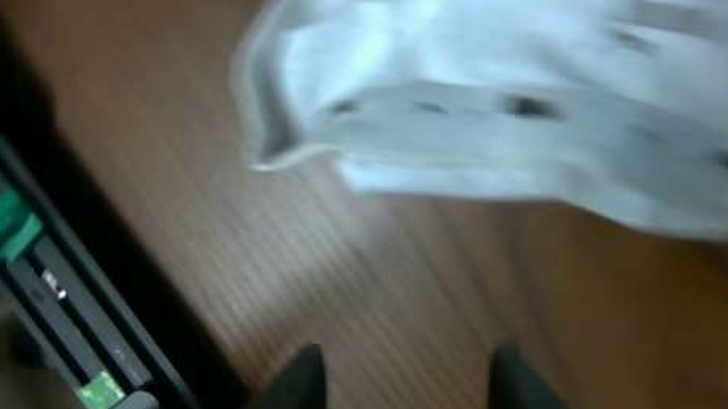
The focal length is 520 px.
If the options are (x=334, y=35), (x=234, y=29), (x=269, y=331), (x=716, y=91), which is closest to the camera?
(x=716, y=91)

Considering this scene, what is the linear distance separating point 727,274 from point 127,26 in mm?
247

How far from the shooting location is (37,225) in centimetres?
23.2

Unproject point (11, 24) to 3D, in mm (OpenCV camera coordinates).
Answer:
(-156, -80, 241)

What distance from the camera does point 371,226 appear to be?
0.203m

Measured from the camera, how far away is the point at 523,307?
0.188m

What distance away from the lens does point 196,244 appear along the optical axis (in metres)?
0.233

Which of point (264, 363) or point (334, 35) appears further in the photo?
point (264, 363)

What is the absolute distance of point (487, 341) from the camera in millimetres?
196

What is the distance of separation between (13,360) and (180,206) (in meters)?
0.122

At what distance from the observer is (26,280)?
24.6 centimetres

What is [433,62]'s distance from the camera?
16.1 centimetres

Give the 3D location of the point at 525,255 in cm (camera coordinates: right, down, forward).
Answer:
(5.9, 1.9, 18.4)

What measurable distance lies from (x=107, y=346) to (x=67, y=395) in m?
0.045

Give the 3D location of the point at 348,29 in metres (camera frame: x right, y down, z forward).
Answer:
(-0.005, -0.059, 0.173)

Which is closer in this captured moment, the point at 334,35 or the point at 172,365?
the point at 334,35

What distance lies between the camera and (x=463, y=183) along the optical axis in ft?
0.590

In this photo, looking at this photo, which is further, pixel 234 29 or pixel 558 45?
pixel 234 29

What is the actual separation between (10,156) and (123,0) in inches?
3.30

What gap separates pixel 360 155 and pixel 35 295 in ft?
0.550

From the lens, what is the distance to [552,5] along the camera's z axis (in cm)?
14.1

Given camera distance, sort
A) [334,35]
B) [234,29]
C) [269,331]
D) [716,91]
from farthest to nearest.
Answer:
[269,331] > [234,29] > [334,35] > [716,91]

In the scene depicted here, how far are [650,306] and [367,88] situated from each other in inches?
4.89
